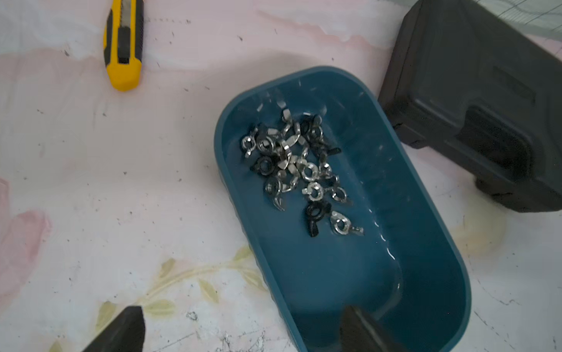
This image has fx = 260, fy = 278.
**Work out how far point <332, 151> is from the camera's viewpoint.**
About 30.0 centimetres.

**Distance from camera to point <463, 165> minus distance to the yellow utility knife @ <123, 28>: what is it?**
Just about 8.4 centimetres.

**How far is point <3, 311> from where the picture was taken?**
It's about 17.1 centimetres away.

**Quick one: depth of point <72, 137>?**
Point <72, 137> sits about 21.4 centimetres away.

